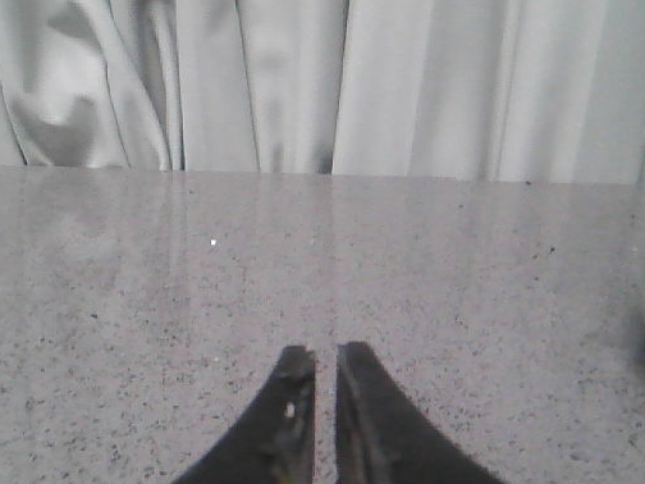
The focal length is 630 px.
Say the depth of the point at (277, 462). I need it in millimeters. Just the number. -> 74
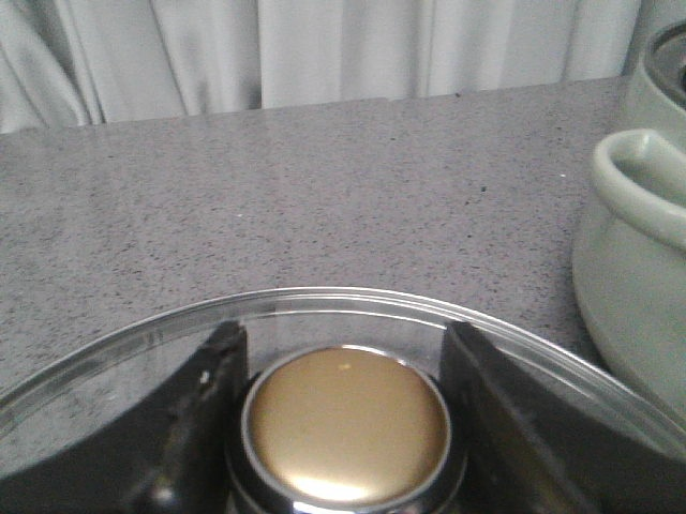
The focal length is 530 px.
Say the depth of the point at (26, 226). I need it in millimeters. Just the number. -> 378
